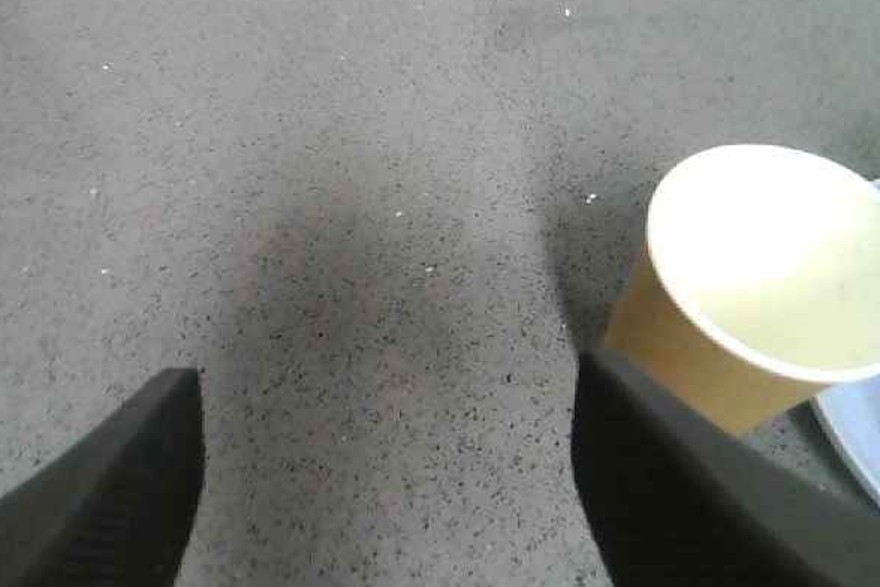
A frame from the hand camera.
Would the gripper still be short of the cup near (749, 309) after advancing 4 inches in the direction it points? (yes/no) Yes.
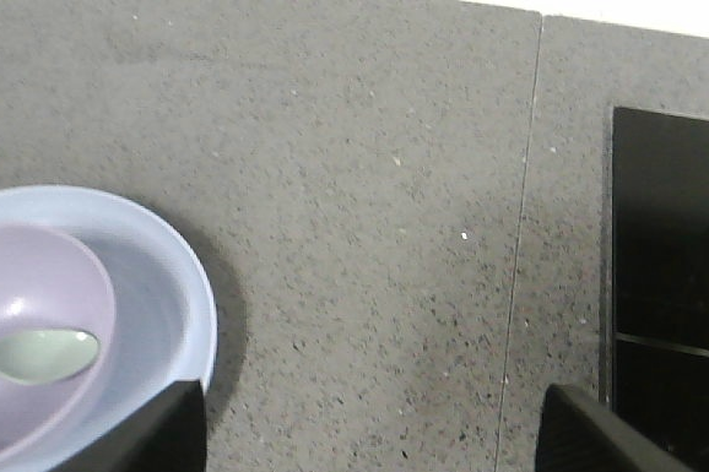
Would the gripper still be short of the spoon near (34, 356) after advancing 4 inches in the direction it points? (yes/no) Yes.
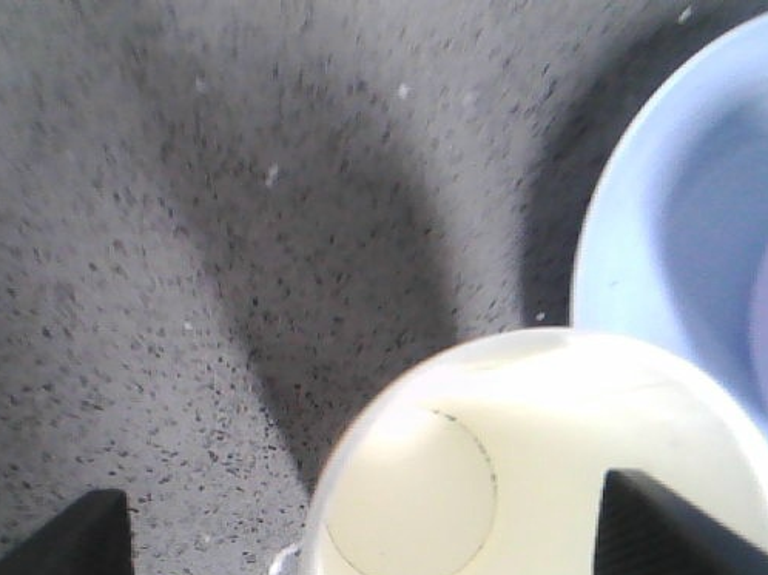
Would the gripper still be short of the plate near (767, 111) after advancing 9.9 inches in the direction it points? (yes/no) No.
